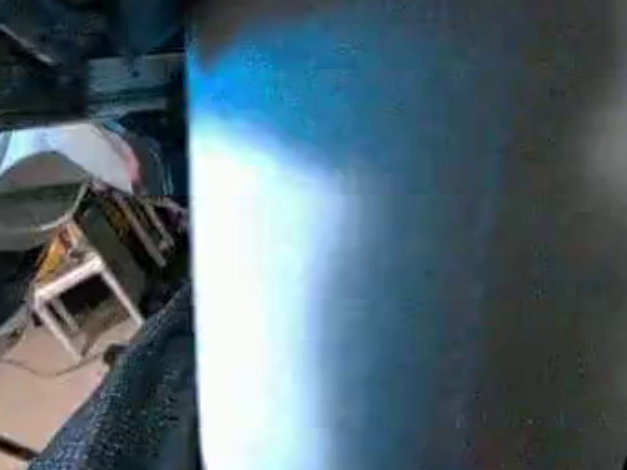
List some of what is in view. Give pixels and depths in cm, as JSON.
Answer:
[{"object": "leg", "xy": [431, 274], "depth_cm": 5.2}]

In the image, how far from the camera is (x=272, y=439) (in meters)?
0.060

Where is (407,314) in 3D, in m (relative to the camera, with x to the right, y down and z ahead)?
(0.007, 0.006, 0.053)

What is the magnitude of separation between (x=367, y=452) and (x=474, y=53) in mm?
32

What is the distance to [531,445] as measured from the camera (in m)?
0.059

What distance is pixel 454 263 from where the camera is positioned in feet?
0.168

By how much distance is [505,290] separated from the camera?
5.3cm

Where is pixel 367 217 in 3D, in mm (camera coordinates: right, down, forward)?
(4, -1, 51)

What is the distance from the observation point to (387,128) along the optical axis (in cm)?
4.8

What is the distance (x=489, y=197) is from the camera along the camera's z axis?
50mm

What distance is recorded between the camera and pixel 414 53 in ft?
0.152

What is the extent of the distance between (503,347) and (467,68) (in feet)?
0.071

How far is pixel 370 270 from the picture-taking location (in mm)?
52
